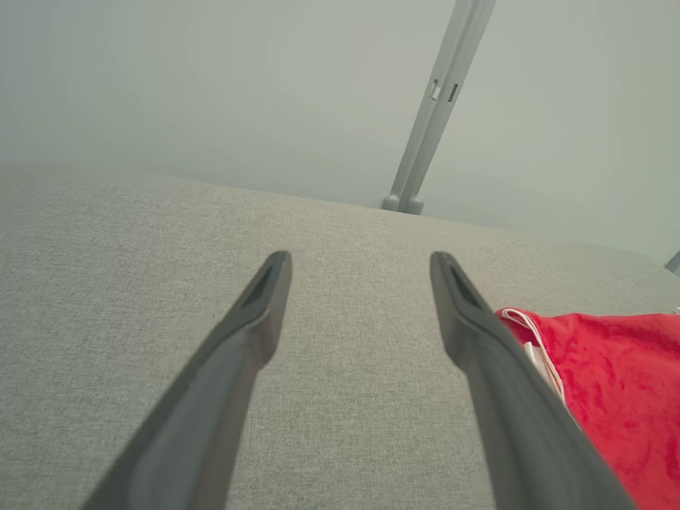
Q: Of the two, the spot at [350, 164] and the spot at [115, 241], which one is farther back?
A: The spot at [350, 164].
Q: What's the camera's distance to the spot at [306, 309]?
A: 29 centimetres.
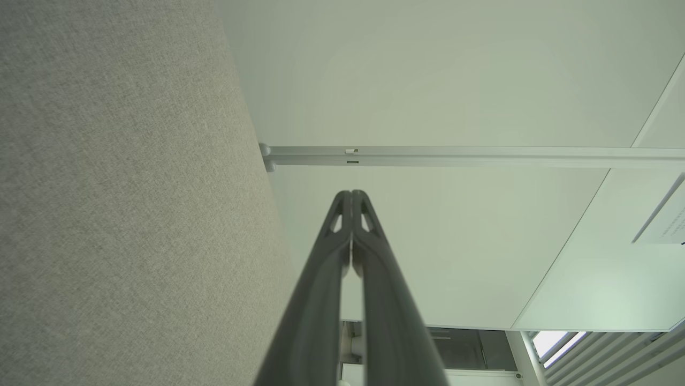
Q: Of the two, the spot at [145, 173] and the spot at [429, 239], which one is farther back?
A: The spot at [429, 239].
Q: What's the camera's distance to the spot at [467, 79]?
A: 57 centimetres.
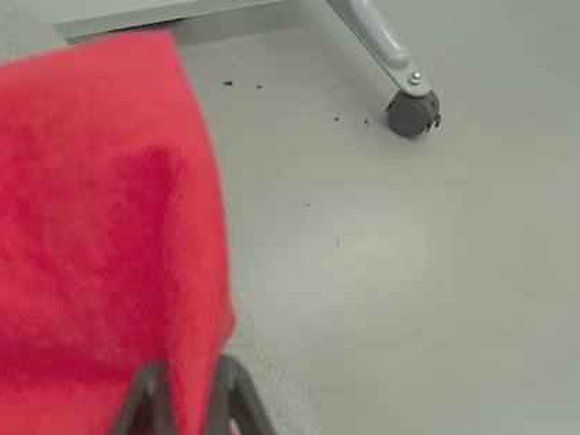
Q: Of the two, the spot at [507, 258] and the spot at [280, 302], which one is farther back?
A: The spot at [507, 258].
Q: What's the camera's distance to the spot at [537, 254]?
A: 86 centimetres.
